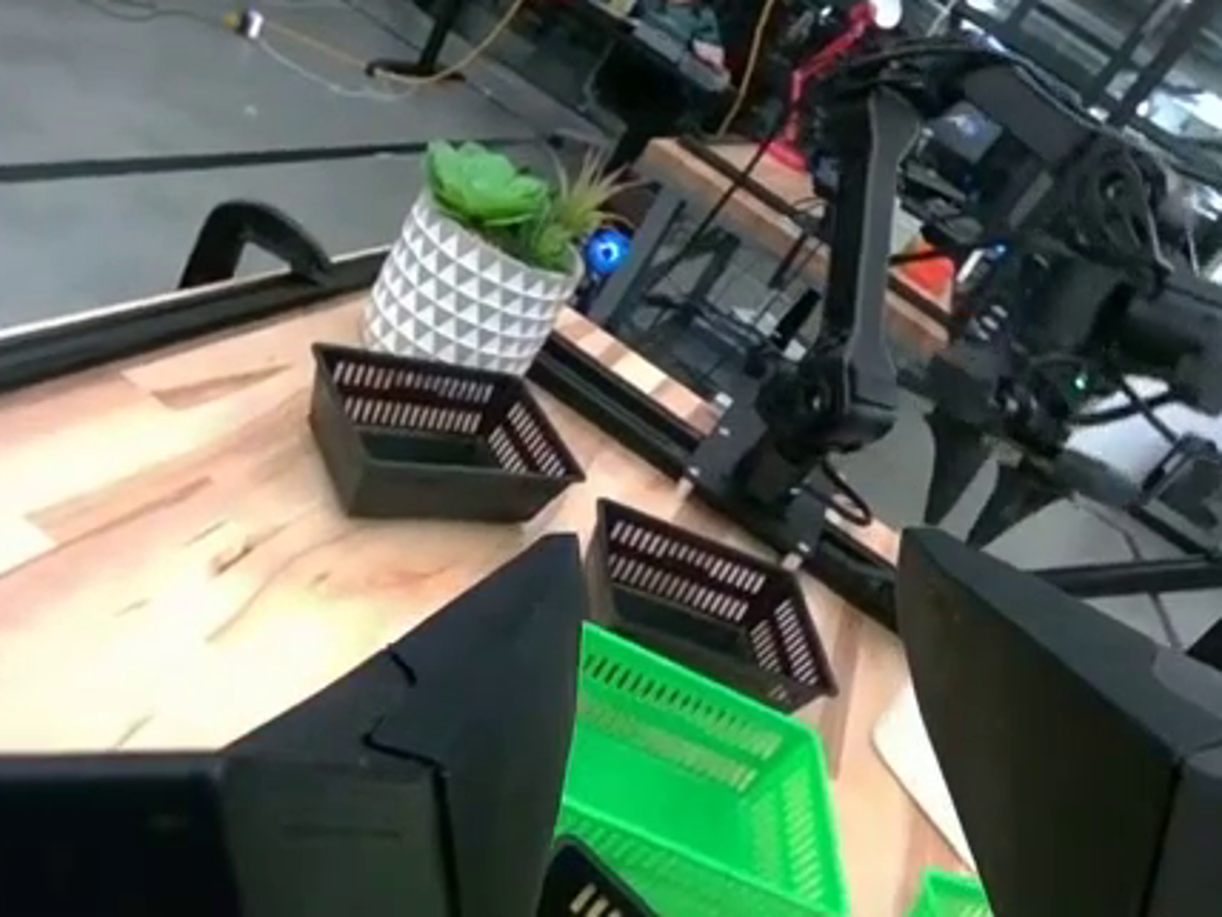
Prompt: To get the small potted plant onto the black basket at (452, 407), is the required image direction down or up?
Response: Down.

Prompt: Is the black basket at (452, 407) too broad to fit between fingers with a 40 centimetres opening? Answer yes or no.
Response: No.

